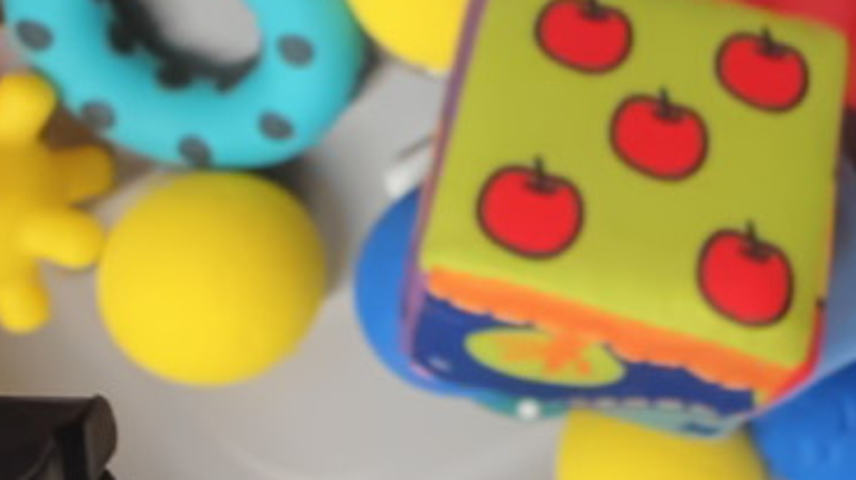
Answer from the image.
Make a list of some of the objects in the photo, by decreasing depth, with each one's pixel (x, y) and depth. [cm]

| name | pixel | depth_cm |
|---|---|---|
| yellow ball | [212, 277] | 31.5 |
| blue ball | [381, 265] | 31.0 |

